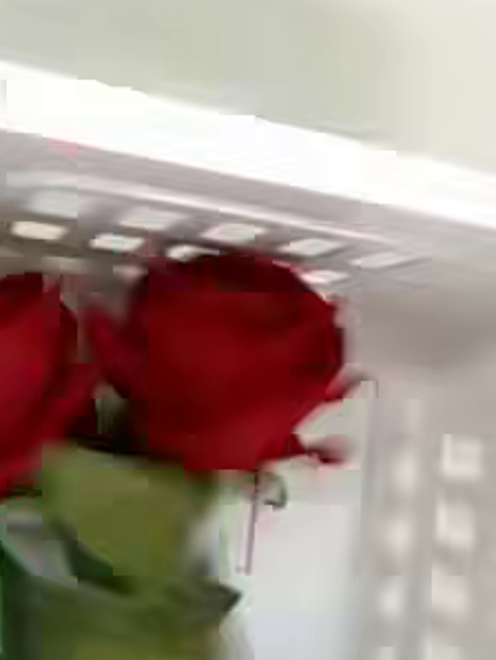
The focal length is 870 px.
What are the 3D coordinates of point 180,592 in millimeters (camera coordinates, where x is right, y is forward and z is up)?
(-20, 264, -79)

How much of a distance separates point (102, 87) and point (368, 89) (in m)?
0.183

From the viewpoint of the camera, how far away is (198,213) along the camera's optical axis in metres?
0.235

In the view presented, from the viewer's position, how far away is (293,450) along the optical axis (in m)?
0.253

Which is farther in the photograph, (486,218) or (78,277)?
(78,277)

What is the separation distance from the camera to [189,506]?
254 mm

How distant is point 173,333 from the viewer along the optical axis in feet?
0.798

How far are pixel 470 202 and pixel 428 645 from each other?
18.5cm

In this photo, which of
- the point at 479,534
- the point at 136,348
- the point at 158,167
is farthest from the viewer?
the point at 479,534

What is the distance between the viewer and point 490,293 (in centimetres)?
29.2

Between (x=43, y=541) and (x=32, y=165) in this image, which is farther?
(x=43, y=541)

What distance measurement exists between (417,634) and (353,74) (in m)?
0.220

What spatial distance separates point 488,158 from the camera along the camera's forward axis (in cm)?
37.0

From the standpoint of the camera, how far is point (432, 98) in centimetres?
35.9

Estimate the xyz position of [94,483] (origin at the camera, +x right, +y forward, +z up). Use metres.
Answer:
(-0.043, 0.245, -0.043)

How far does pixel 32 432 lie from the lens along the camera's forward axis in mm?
228

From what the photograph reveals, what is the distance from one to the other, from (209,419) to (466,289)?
0.106 metres

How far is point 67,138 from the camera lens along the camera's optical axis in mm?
185

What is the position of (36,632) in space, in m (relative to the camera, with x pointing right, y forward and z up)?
(-0.065, 0.270, -0.093)

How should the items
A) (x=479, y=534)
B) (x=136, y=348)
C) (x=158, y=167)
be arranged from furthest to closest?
(x=479, y=534) → (x=136, y=348) → (x=158, y=167)

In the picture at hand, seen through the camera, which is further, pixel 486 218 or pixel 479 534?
pixel 479 534

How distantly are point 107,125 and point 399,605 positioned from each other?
0.231 meters
